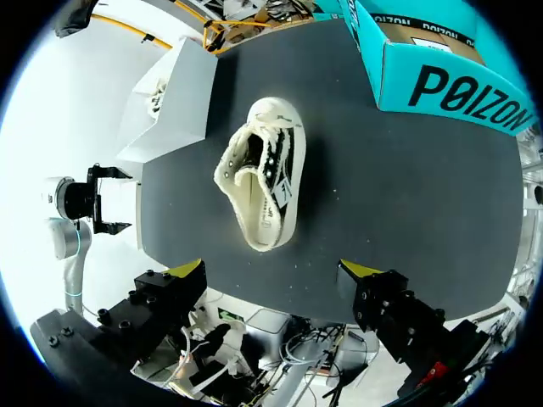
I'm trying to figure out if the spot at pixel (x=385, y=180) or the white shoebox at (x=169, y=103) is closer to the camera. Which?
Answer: the spot at pixel (x=385, y=180)
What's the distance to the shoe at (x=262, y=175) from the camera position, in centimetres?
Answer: 21.1 centimetres
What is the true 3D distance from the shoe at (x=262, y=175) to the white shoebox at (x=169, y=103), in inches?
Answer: 11.2 inches
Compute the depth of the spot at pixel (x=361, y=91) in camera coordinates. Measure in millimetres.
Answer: 241 millimetres
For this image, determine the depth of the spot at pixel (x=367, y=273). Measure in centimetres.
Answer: 7.7 centimetres
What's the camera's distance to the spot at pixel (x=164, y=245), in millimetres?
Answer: 487 millimetres
